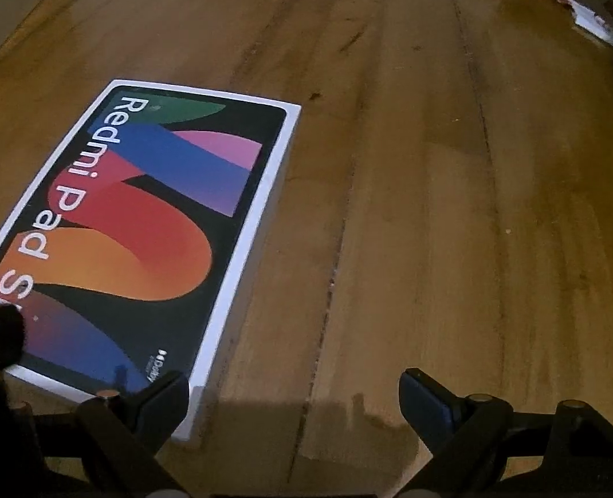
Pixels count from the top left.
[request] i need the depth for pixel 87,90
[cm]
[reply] 39.0
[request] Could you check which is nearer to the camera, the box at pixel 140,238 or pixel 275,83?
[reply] box at pixel 140,238
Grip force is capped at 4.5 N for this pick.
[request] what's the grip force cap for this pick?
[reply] 4.5 N
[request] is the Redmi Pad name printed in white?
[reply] yes, white lettering
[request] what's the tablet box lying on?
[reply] a brown wooden surface
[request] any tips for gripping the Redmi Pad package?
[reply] hold by the sides, don't crush it
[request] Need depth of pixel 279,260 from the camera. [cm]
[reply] 30.2
